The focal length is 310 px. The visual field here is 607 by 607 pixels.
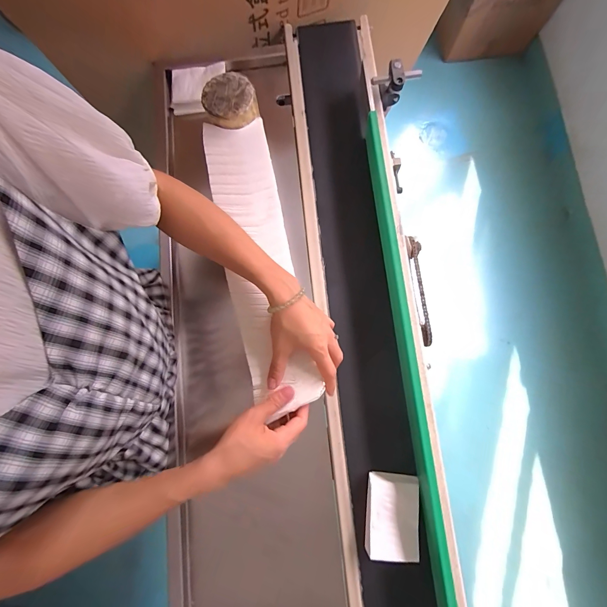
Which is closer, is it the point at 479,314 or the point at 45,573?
the point at 45,573

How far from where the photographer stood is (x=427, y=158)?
1590mm

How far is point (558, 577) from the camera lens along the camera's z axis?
1476 mm

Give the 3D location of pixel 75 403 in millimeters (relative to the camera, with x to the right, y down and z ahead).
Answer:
(-183, 80, 248)

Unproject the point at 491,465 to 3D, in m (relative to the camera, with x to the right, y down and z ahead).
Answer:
(0.842, 0.729, 1.380)

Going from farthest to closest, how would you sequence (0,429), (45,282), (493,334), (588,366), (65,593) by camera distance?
(493,334)
(588,366)
(65,593)
(45,282)
(0,429)

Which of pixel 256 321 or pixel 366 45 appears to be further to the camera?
pixel 366 45

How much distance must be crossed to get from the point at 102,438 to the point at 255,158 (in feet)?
1.379

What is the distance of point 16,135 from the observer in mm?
222

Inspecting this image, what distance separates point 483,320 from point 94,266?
2.031 m

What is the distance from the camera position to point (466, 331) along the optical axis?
1.899m

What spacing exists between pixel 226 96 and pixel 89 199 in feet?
1.010

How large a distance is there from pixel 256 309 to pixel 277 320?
6.8cm

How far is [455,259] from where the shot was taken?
1.812 meters

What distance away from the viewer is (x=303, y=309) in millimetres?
392

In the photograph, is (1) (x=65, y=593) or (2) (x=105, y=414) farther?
(1) (x=65, y=593)

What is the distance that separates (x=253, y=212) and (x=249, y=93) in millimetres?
187

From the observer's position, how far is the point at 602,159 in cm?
137.9

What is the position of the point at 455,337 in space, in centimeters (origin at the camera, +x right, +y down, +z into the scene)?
(94.6, 21.4, 192.0)

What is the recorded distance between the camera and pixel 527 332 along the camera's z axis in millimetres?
1668

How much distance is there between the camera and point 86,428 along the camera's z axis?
0.830ft

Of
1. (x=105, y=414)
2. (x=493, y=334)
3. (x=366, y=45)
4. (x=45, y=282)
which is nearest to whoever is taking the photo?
(x=45, y=282)

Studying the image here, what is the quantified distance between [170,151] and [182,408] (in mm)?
509
